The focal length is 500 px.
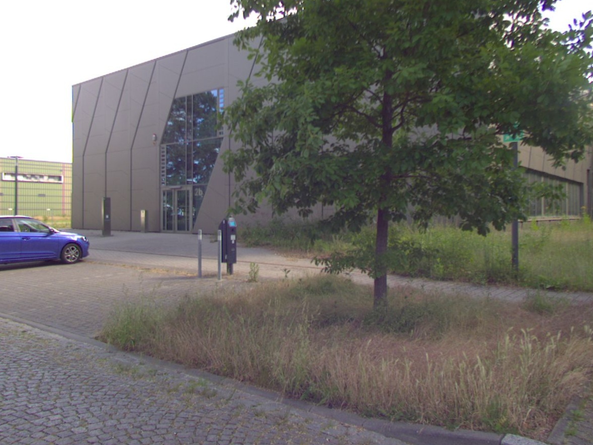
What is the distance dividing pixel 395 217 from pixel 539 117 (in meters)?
1.86

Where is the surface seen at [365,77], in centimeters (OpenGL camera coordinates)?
(69, 143, -518)

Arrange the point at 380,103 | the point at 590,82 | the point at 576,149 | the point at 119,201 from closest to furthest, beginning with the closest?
1. the point at 590,82
2. the point at 576,149
3. the point at 380,103
4. the point at 119,201

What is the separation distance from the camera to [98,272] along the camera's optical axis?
12.7 metres

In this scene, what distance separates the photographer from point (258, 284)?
411 inches

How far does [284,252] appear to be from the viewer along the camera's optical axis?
1652 centimetres

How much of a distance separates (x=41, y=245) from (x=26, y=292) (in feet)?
14.6

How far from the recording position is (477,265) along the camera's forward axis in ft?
37.7

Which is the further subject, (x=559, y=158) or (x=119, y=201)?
(x=119, y=201)

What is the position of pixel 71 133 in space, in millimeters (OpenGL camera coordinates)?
(-15606, 5980, -33303)

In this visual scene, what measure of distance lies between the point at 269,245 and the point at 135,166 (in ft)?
46.3

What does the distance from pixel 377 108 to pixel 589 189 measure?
1397 inches

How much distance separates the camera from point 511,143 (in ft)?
17.6

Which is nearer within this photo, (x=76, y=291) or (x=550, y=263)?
(x=76, y=291)

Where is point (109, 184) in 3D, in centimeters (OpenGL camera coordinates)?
(-1188, 236, -3098)

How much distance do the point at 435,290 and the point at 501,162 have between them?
4.68m

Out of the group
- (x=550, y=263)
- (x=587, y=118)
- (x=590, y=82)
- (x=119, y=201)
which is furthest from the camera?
(x=119, y=201)

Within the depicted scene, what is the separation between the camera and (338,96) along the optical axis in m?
4.98

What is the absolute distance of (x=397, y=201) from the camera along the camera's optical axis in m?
5.64

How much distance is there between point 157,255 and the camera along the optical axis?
16.7 meters

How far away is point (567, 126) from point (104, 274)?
1046cm

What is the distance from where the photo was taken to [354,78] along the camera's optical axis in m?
4.93

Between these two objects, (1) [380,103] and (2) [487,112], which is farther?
(1) [380,103]
